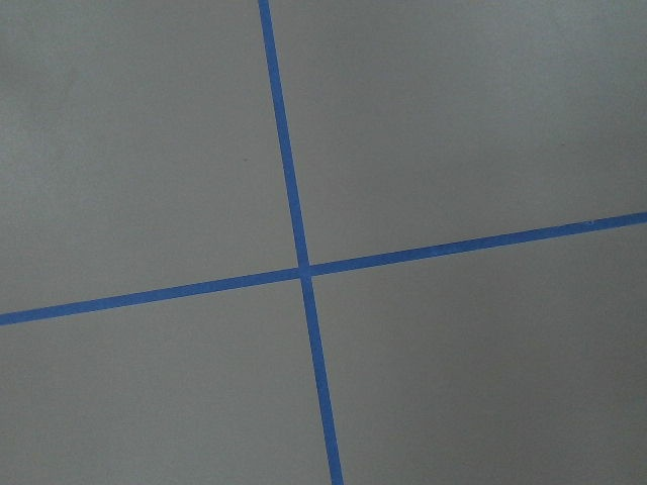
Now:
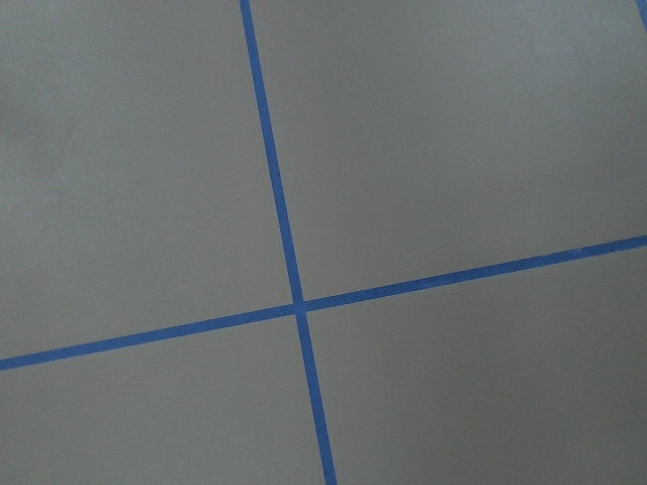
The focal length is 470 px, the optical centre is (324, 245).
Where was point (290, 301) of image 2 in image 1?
[295, 265]
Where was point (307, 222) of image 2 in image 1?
[315, 185]
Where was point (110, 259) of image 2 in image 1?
[111, 216]
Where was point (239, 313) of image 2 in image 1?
[242, 275]
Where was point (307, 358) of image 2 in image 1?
[311, 322]
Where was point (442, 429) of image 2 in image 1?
[445, 398]
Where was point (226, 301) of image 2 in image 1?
[230, 263]
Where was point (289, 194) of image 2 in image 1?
[297, 155]
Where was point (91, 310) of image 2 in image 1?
[90, 268]
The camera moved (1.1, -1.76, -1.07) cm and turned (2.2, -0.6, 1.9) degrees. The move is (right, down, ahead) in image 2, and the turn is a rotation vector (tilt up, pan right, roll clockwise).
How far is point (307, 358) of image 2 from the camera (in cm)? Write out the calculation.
Match in image 1: (311, 322)
Lens distortion: small
Corrected for the turn = (311, 322) rotated by (-2.2, 0.6, -1.9) degrees = (319, 341)
Disparity in y = 341 - 358 = -17 px
Pixels from centre = 341 - 245 = 96 px
Depth = (focal length * move down - pixels from centre * move ahead) / disparity = (470 * (-1.76) - 96 * (-1.07)) / (-17) = (-827.2 - (-102.72)) / (-17) = -724.48 / (-17) = 42.6 cm
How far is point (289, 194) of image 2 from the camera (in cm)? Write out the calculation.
Match in image 1: (297, 155)
Lens distortion: small
Corrected for the turn = (297, 155) rotated by (-2.2, 0.6, -1.9) degrees = (299, 174)
Disparity in y = 174 - 194 = -20 px
Pixels from centre = 174 - 245 = -71 px
Depth = (focal length * move down - pixels from centre * move ahead) / disparity = (470 * (-1.76) - (-71) * (-1.07)) / (-20) = (-827.2 - 75.97) / (-20) = -903.17 / (-20) = 45.2 cm
